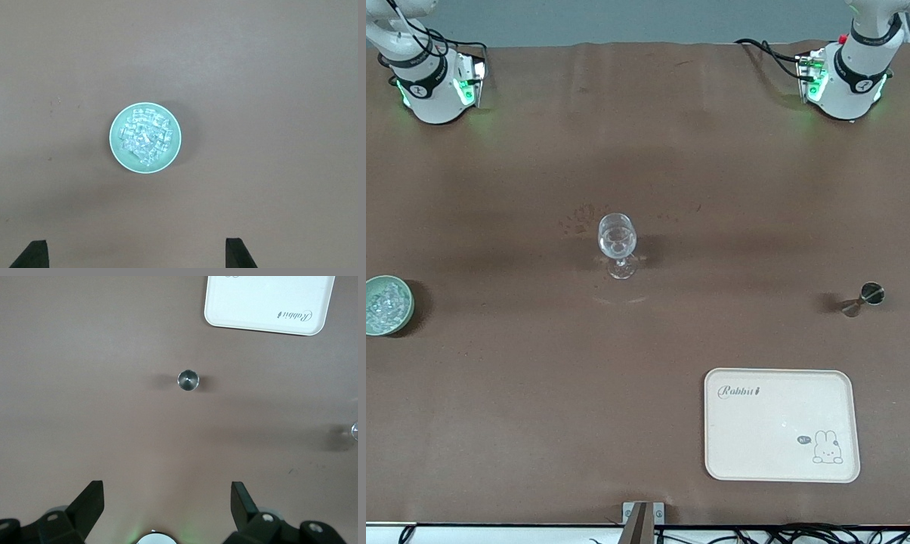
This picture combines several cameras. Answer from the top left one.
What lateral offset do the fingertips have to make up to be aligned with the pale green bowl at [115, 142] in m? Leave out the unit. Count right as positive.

-0.066

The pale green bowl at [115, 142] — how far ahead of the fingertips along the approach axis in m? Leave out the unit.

0.421

